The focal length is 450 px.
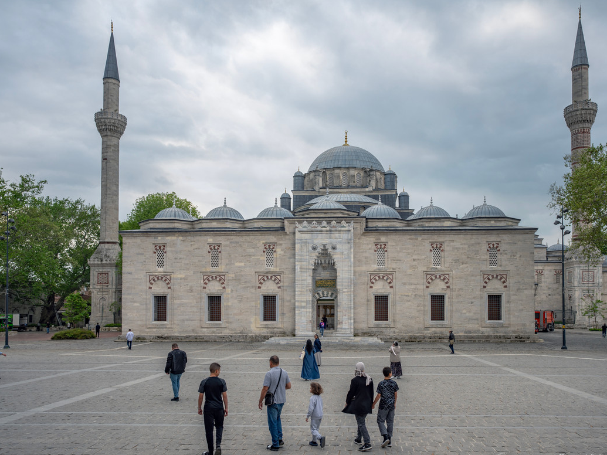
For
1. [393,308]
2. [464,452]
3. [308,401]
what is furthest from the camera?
[393,308]

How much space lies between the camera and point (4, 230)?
3545 centimetres

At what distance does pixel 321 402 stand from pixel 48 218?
48218 mm

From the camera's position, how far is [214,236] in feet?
107

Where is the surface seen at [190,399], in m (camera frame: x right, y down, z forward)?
(-3.08, 4.67, 12.29)

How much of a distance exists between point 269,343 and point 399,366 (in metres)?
15.1

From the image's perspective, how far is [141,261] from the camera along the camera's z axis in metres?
32.6

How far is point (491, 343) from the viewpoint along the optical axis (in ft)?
97.4

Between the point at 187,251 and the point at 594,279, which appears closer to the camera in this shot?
the point at 187,251

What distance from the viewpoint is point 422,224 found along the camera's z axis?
3351 cm

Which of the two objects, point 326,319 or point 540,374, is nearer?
point 540,374

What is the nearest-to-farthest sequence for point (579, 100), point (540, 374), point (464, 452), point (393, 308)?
point (464, 452), point (540, 374), point (393, 308), point (579, 100)

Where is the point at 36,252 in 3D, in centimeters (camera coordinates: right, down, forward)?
(-2504, 235, 4245)

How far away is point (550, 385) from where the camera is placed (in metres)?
14.2

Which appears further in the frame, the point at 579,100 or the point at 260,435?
the point at 579,100

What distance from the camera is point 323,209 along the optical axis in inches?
1297

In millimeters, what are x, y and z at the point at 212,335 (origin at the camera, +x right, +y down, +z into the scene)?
(-6408, 7585, 31658)

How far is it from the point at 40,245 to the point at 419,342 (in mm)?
36124

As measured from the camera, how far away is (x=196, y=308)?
105ft

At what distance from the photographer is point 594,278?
44.2 metres

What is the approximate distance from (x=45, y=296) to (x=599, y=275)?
59089mm

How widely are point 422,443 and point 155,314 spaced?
27.3 metres

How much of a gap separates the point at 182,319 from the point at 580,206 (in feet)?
87.0
